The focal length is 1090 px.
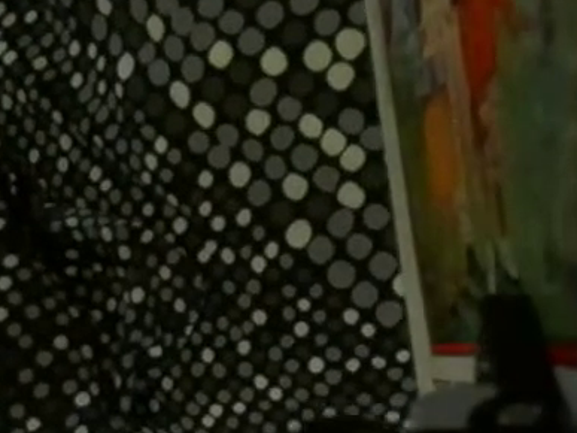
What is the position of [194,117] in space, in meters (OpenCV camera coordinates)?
(-0.029, -0.031, 0.342)

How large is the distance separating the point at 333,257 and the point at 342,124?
0.132 ft

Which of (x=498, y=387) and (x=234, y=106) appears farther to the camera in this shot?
(x=234, y=106)

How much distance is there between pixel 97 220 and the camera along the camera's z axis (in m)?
0.365

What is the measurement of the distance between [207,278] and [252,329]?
0.021 metres

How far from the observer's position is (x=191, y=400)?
0.360 metres

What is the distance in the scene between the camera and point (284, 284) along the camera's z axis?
0.337 m

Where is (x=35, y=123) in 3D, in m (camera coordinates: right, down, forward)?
(-0.086, -0.032, 0.381)

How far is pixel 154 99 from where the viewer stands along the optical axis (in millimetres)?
349

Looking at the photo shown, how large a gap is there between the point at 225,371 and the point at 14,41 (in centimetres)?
13.6

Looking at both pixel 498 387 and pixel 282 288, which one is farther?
pixel 282 288

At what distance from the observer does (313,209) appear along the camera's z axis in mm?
328

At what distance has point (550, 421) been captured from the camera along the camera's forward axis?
12.0cm

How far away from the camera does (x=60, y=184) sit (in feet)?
1.233

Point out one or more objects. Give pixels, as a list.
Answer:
- book (488, 27)

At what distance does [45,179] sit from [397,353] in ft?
0.447

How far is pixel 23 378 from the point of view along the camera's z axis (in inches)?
13.15
